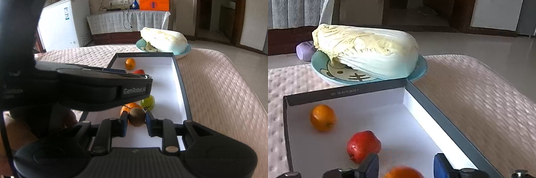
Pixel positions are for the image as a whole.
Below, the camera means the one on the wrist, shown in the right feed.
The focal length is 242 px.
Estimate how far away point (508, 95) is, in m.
0.438
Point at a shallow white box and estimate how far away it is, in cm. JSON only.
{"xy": [394, 100], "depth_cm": 35.7}
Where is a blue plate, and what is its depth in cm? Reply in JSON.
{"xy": [418, 73], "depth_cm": 40.4}
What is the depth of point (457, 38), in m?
2.498
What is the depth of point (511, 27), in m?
2.821
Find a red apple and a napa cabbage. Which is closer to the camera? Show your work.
Red apple: pixel (363, 145), depth: about 24.0 cm
Napa cabbage: pixel (369, 47), depth: about 38.1 cm
Comparison: 24.0 < 38.1
Closer: red apple
